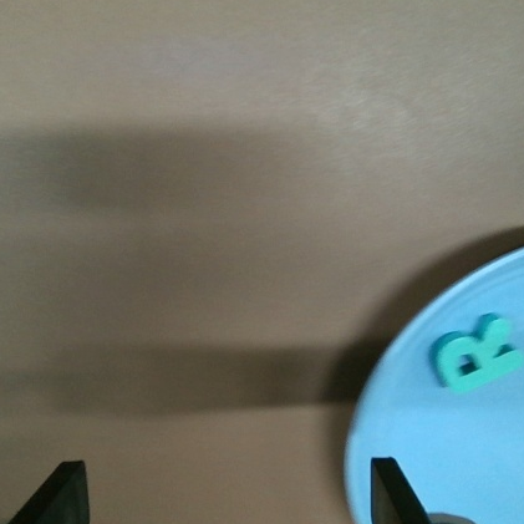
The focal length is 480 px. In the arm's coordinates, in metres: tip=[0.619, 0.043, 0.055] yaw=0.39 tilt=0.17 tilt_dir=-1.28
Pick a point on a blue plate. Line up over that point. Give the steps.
Blue plate: pixel (512, 454)
Where the gripper would land: (238, 384)
Gap right in the picture ≈ 0.129 m
Gap up in the picture ≈ -0.037 m
Picture right, in the arm's axes = (cos(yaw), sin(yaw)) = (cos(0.39), sin(0.39)) = (0.925, 0.380)
Picture up, in the arm's axes = (-sin(yaw), cos(yaw)) = (-0.380, 0.925)
Move = gap right × picture right + gap up × picture up = 0.129 × (0.925, 0.380) + (-0.037) × (-0.380, 0.925) = (0.133, 0.015) m
Target = tip + move = (0.619, 0.043) + (0.133, 0.015) = (0.752, 0.058) m
Length of the move = √(0.133² + 0.015²) = 0.134 m
Lined up already (within 0.02 m)? 0.134 ≥ 0.02, so no
